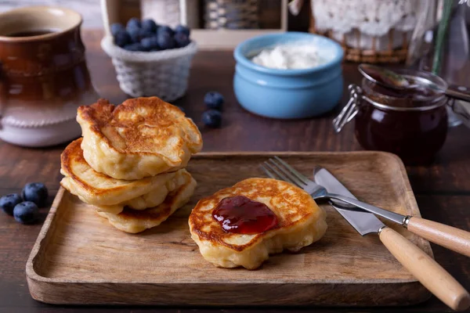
| true width of the glass jar of jam @ <399, 116> | 8.4 centimeters |
| required jaw opening for the blue ceramic bowl @ <288, 81> | 9.6 centimeters |
| length (the pancake crispy crust @ <262, 244>) | 8.8 centimeters |
| which farther the white woven basket @ <152, 70> or the pancake crispy crust @ <262, 244> | the white woven basket |
